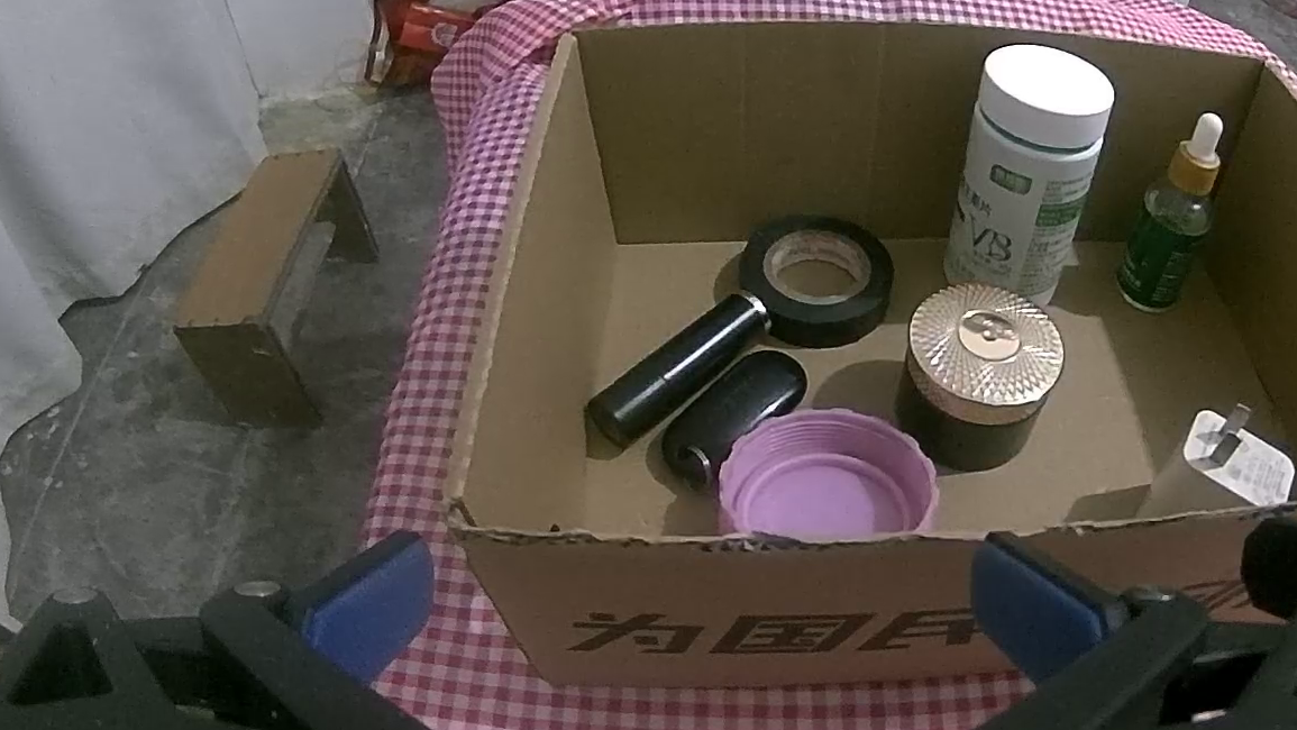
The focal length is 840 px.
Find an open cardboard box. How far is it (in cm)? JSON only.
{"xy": [764, 635], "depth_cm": 21.3}
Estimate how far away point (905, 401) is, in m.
0.31
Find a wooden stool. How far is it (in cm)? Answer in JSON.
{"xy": [275, 275], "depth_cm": 82.9}
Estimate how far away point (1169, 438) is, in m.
0.31
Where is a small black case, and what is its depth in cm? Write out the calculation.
Position in the image: (736, 421)
Edges: (673, 474), (791, 357)
Size in the image = √((791 - 673)² + (474 - 357)²) = 166 px
Physical size ≈ 6.5 cm
Distance = focal length · physical size / size in the image = 840 · 6.5 / 166 = 32.9 cm
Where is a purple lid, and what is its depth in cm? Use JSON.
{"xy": [825, 483], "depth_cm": 29.5}
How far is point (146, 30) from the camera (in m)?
1.04
